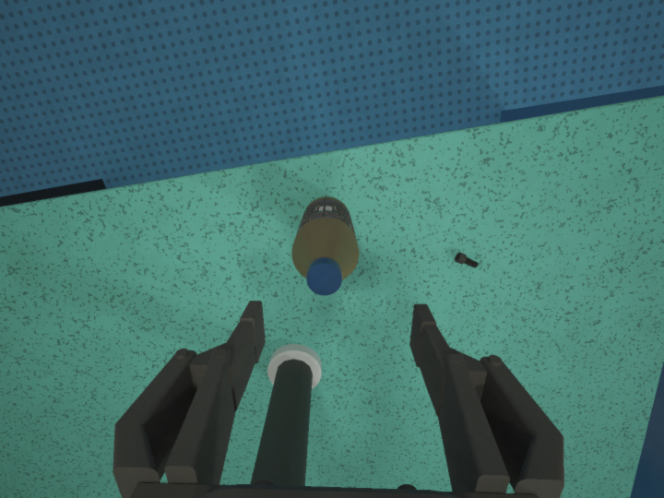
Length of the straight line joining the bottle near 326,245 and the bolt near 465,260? 10.3 inches
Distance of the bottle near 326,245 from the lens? 11.2 inches
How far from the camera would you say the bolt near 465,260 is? 17.8 inches
